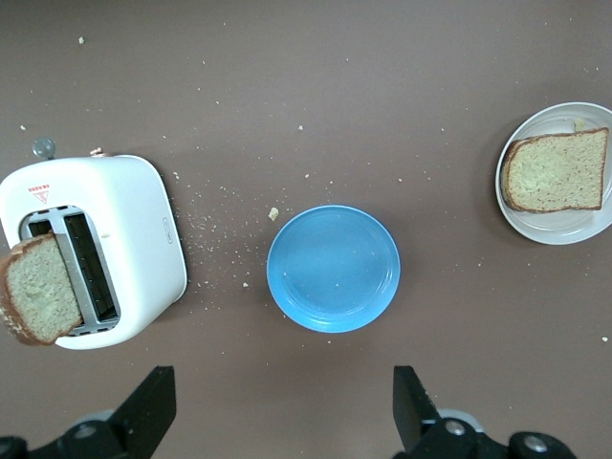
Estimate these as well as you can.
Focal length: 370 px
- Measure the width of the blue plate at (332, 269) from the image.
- About 19.7 centimetres
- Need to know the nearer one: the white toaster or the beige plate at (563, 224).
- The white toaster
